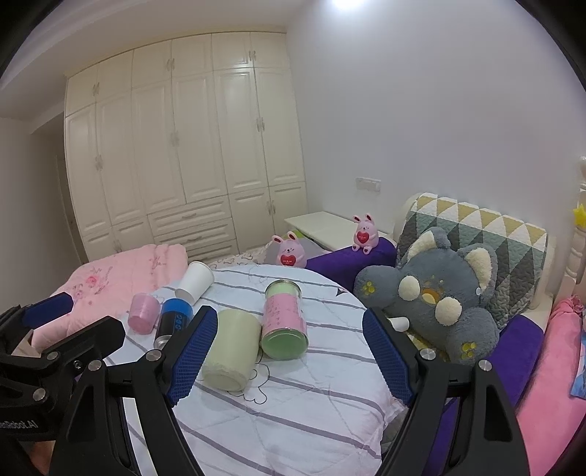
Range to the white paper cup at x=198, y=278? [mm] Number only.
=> 475
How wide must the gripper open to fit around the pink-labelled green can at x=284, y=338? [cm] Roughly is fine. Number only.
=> 6
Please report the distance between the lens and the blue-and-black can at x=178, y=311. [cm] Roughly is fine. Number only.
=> 36
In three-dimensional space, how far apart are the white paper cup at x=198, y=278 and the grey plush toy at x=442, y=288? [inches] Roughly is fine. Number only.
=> 28
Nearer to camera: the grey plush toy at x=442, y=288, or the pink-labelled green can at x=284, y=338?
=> pink-labelled green can
